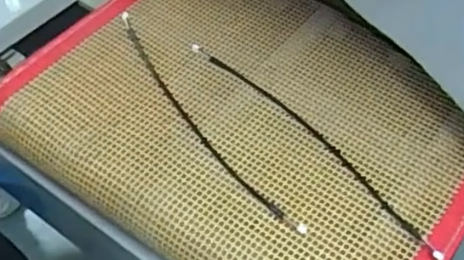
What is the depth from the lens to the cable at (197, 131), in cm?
51.2
